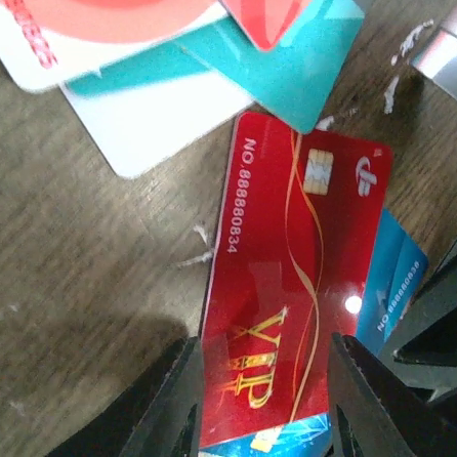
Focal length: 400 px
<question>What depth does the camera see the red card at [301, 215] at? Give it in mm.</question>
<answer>106 mm.</answer>
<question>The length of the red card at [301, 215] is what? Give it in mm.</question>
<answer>85 mm.</answer>
